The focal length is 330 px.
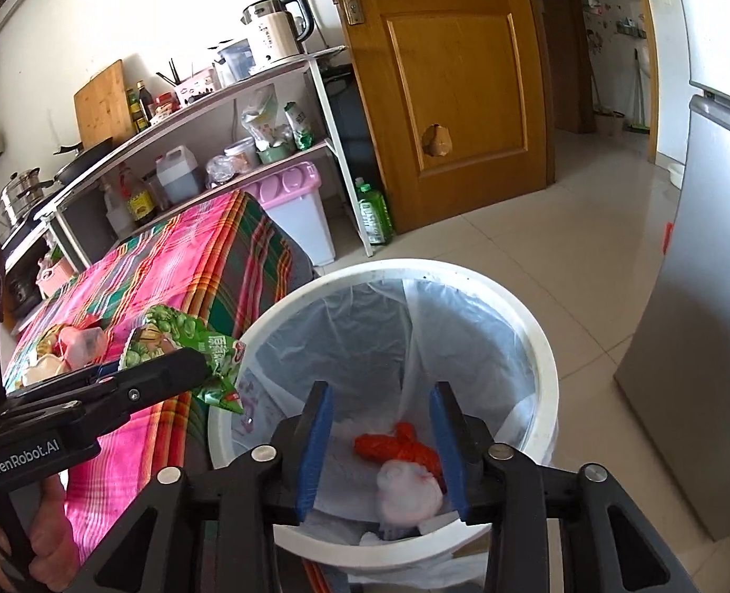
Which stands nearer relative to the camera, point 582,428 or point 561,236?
point 582,428

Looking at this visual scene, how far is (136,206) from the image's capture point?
3.438 feet

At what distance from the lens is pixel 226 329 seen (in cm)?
27.4

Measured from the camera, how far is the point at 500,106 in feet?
3.304

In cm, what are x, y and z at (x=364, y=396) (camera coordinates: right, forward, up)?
(-0.1, 36.4, -11.6)

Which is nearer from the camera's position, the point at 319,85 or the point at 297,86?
the point at 319,85

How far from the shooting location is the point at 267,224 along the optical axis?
521mm

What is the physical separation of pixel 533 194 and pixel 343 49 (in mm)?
1014

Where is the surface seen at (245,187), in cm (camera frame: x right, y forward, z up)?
(-47.2, 116.8, 43.0)

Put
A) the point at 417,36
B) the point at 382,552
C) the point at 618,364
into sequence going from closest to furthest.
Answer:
the point at 382,552
the point at 618,364
the point at 417,36

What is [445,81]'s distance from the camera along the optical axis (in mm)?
916

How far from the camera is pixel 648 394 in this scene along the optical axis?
418 millimetres

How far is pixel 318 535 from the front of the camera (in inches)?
5.77

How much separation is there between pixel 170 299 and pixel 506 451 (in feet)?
0.962

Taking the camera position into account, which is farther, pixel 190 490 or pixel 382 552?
pixel 382 552

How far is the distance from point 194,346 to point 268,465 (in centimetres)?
10.4

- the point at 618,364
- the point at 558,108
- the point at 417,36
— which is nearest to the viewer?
the point at 618,364

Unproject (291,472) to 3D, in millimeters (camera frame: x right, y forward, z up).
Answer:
(-19, 71, -43)

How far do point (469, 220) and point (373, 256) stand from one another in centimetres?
40.9

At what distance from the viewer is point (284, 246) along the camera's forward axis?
56.6 centimetres

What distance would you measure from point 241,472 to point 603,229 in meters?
1.354

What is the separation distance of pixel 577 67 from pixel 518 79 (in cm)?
149.8

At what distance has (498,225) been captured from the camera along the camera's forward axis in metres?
1.140
